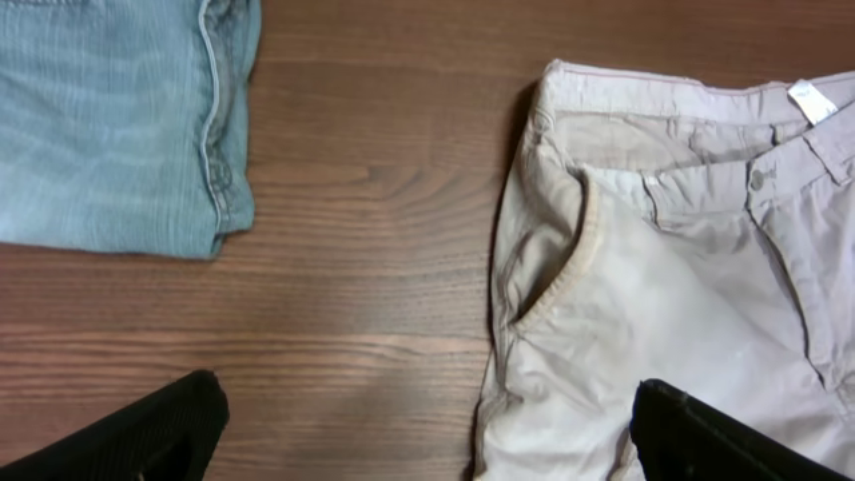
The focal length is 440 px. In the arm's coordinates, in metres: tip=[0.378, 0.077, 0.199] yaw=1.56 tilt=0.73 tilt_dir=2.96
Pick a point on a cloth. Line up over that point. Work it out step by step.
Cloth: pixel (126, 68)
Spot straight below the gripper: (381, 368)
Gap right in the picture ≈ -0.166 m
Gap up in the picture ≈ 0.178 m
Picture right, in the arm's axes = (cos(yaw), sin(yaw)) = (cos(1.56), sin(1.56)) = (0.011, 1.000)
Picture up, in the arm's axes = (-sin(yaw), cos(yaw)) = (-1.000, 0.011)
Move = gap right × picture right + gap up × picture up = -0.166 × (0.011, 1.000) + 0.178 × (-1.000, 0.011) = (-0.180, -0.164) m
Target = tip + move = (0.378, 0.077) + (-0.180, -0.164) = (0.198, -0.087) m
Length of the move = √((-0.180)² + (-0.164)²) = 0.244 m
Lined up already (within 0.02 m)? 0.244 ≥ 0.02, so no
